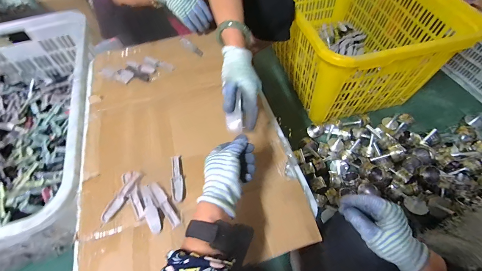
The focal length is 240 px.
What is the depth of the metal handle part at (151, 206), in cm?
44.5
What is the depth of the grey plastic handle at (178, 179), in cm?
48.2
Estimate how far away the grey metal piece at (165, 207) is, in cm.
45.2
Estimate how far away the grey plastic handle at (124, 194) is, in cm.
46.1
